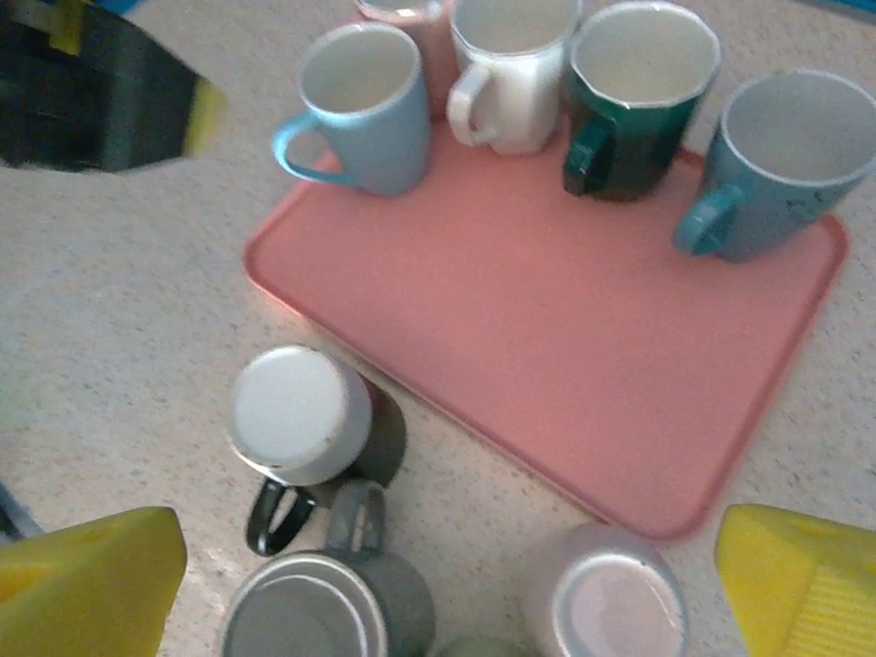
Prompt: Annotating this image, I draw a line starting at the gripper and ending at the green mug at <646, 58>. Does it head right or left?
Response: Right.

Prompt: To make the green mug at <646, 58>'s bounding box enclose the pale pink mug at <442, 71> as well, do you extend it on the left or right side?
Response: Left.

